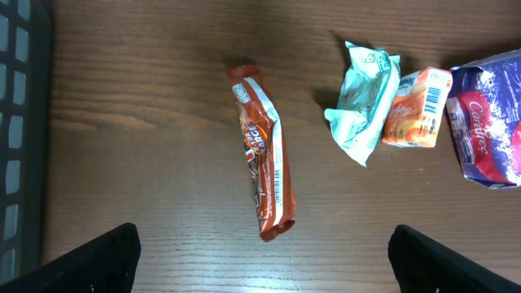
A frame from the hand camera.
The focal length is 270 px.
Starting a slow upward pan at the bottom of the picture, which would a viewer see before the other: the teal packet seen at [363, 102] or the brown snack bar?
The brown snack bar

Which of the two gets the larger horizontal pixel coordinate, the brown snack bar or the teal packet seen at [363, 102]?
The teal packet

Moving your eyes upward from the bottom of the picture, which do you hit first: the teal packet seen at [363, 102] or the brown snack bar?
The brown snack bar

In a horizontally flipped copy of this photo, which side would the small orange packet seen at [417, 107] be on compared with the brown snack bar, left or right?
Left

Which side of the image, left or right, is farther from the teal packet seen at [363, 102]?
Left

